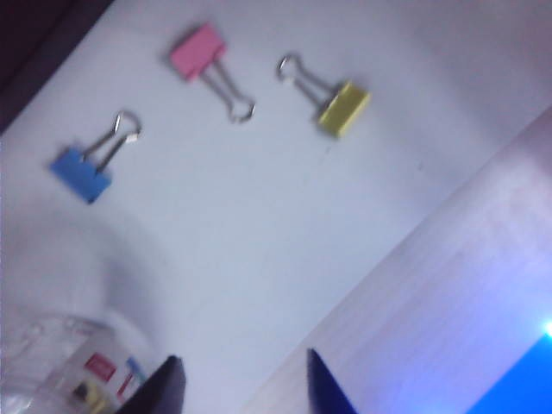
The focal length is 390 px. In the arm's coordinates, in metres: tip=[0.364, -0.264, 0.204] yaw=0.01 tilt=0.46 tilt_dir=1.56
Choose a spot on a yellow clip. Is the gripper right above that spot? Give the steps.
Yellow clip: pixel (349, 101)
Going straight down, the gripper lands at: (264, 264)
Gap right in the picture ≈ 0.043 m
Gap up in the picture ≈ 0.089 m
Picture right, in the arm's axes = (cos(yaw), sin(yaw)) = (cos(0.01), sin(0.01)) = (1.000, 0.010)
Picture up, in the arm's axes = (-sin(yaw), cos(yaw)) = (-0.010, 1.000)
Move = gap right * picture right + gap up * picture up = 0.043 * (1.000, 0.010) + 0.089 * (-0.010, 1.000) = (0.042, 0.089) m
New position = tip + move = (0.364, -0.264) + (0.042, 0.089) = (0.406, -0.175) m
Length of the move = sqrt(0.042^2 + 0.089^2) = 0.098 m
Lined up (within 0.02 m)? 0.098 >= 0.02, so no
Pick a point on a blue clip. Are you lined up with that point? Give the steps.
Blue clip: pixel (84, 177)
Going straight down, the gripper lands at: (264, 264)
Gap right in the picture ≈ -0.093 m
Gap up in the picture ≈ 0.046 m
Picture right, in the arm's axes = (cos(yaw), sin(yaw)) = (cos(0.01), sin(0.01)) = (1.000, 0.010)
Picture up, in the arm's axes = (-sin(yaw), cos(yaw)) = (-0.010, 1.000)
Move = gap right * picture right + gap up * picture up = -0.093 * (1.000, 0.010) + 0.046 * (-0.010, 1.000) = (-0.093, 0.045) m
New position = tip + move = (0.364, -0.264) + (-0.093, 0.045) = (0.271, -0.219) m
Length of the move = sqrt((-0.093)^2 + 0.045^2) = 0.103 m
Lined up (within 0.02 m)? 0.103 >= 0.02, so no
